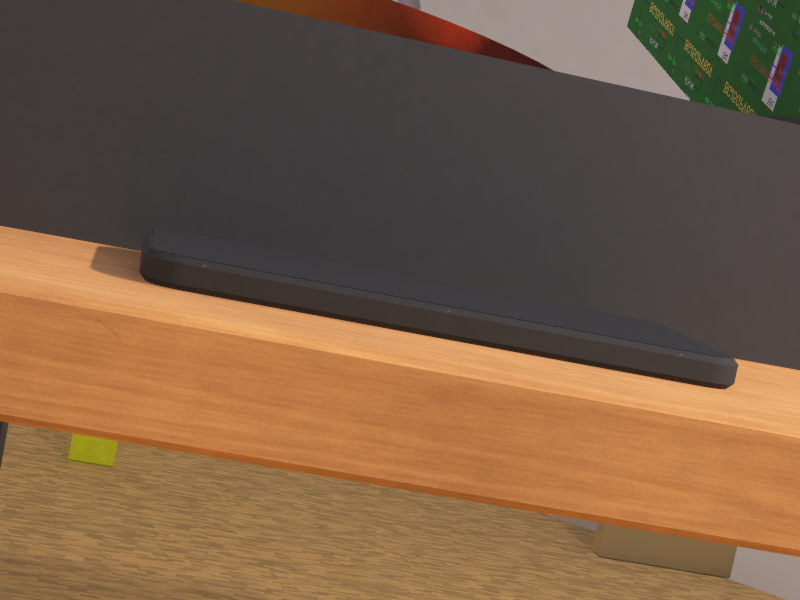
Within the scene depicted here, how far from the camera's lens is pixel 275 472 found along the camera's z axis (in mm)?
3791

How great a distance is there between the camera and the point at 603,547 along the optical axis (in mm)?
3595

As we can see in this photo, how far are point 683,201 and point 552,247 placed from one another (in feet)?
0.144

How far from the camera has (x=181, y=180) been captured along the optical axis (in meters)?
0.468

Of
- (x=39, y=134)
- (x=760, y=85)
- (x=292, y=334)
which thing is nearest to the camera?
(x=292, y=334)

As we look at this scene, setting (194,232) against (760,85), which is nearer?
(194,232)

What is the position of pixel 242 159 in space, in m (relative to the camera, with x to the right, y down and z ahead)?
(-0.045, -0.040, 0.471)

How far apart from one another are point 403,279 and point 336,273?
0.098ft

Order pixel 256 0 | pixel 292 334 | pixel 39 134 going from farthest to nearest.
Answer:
pixel 256 0 > pixel 39 134 > pixel 292 334

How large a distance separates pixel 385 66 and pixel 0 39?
109mm

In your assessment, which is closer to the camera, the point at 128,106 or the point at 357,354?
the point at 357,354

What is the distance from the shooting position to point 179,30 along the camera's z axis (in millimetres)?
462

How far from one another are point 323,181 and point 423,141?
0.105 ft

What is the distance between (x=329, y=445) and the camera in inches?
13.97

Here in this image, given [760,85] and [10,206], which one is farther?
[760,85]

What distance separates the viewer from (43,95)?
1.498 feet

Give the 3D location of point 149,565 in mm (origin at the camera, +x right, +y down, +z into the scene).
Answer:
(-435, 461, 2842)

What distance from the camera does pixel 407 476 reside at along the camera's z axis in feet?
1.175

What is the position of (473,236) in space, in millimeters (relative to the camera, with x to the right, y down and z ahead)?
(22, -19, 489)

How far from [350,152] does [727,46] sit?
0.271 meters

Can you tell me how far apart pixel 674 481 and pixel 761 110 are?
31.8 centimetres

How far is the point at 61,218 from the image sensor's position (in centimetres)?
46.2

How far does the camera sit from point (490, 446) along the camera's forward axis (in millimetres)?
360
